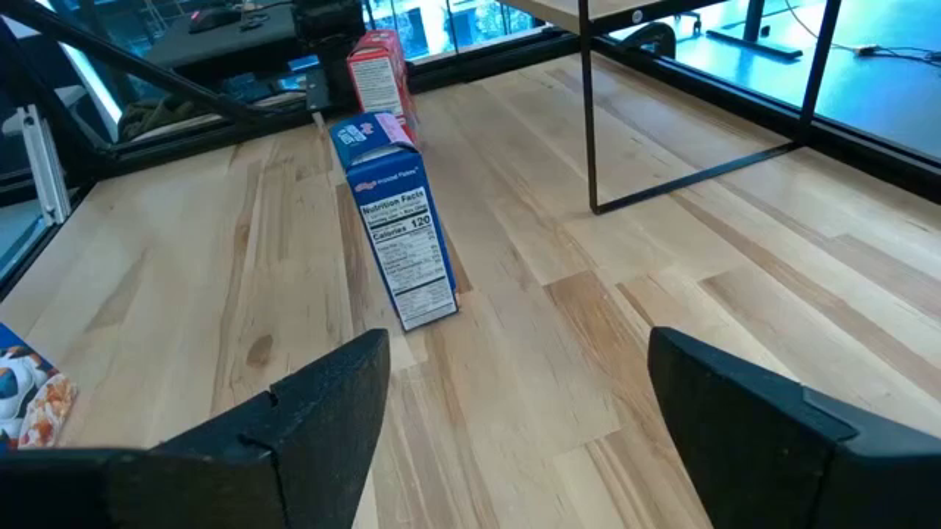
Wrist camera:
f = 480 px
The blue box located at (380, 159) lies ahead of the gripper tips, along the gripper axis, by 155 millimeters.
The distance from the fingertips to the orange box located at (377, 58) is 399 millimeters.
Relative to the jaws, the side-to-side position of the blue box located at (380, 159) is 63 millimeters left.
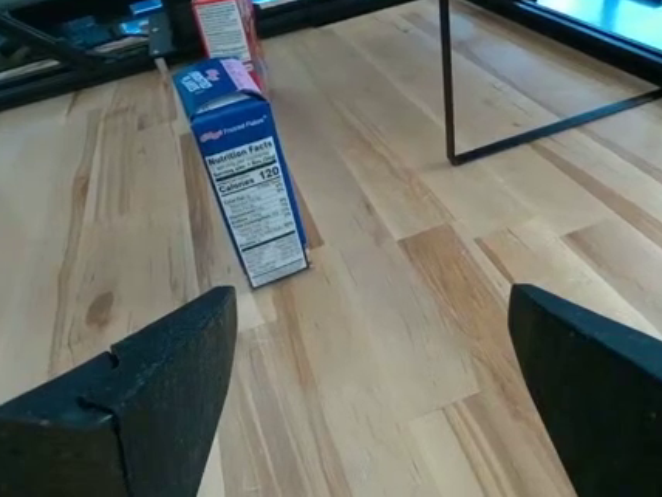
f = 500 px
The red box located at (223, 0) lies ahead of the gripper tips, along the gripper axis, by 376 millimeters.
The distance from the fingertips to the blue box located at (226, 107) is 169 millimeters.
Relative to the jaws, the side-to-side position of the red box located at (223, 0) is 106 millimeters left.
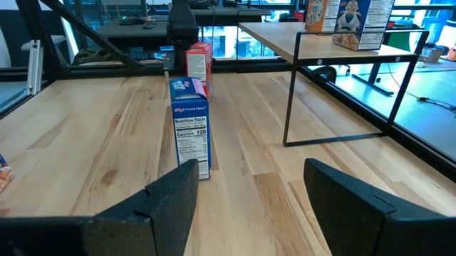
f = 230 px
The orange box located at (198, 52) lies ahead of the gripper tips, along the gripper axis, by 383 millimeters.
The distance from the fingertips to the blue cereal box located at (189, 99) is 166 millimeters.
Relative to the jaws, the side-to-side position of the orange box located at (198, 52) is 79 millimeters left.
